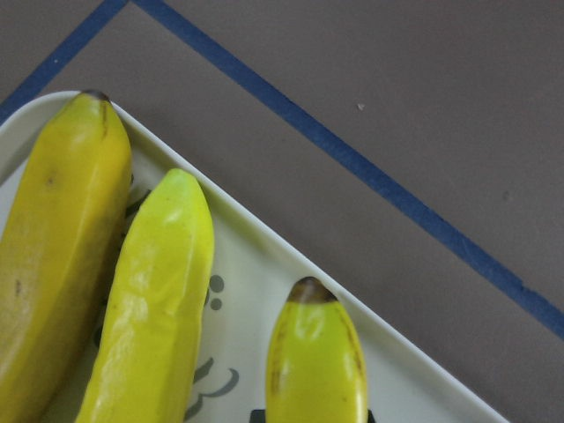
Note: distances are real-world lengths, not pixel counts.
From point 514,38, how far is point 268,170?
14.0cm

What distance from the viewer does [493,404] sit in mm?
173

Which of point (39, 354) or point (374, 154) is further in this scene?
point (374, 154)

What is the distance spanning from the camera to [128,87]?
0.642 feet

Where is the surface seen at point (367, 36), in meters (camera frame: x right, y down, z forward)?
(0.042, -0.087, 0.202)

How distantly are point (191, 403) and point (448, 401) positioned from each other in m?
0.107

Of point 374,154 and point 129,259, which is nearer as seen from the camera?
point 129,259

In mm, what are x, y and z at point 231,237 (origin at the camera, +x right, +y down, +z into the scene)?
(-23, 10, 182)

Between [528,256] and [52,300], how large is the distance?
0.196 m

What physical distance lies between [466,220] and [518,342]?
0.057m

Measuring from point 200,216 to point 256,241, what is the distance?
3.1cm

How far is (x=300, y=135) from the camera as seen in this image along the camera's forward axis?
193 millimetres

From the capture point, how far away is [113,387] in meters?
0.139

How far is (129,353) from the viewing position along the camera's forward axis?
141mm

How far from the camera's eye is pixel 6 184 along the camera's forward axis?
184 mm

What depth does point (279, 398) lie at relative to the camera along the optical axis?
0.126 m

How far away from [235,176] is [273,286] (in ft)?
0.174

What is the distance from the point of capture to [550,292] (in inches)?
7.17

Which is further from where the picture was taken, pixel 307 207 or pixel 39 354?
pixel 307 207

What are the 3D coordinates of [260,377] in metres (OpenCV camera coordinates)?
(-0.009, 0.069, 0.173)

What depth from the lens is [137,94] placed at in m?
0.195
